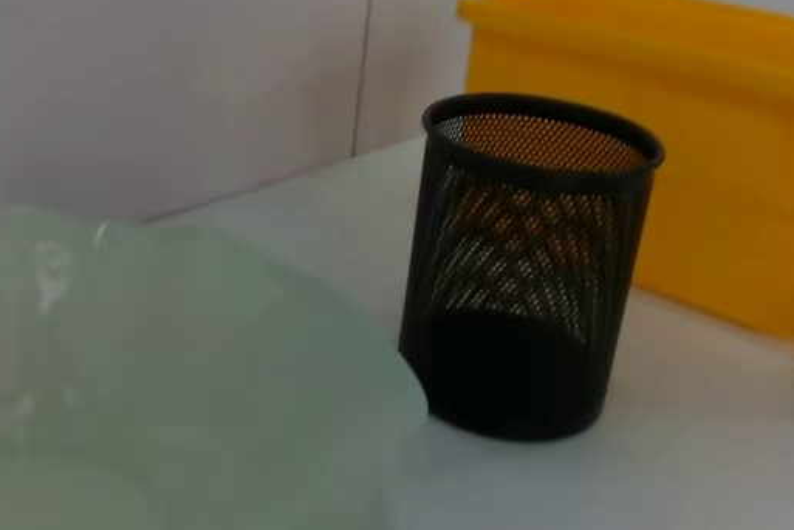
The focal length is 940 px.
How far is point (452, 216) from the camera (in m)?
0.315
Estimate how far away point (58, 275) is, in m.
0.336
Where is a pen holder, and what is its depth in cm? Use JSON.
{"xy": [530, 258], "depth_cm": 30.7}
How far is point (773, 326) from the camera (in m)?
0.414
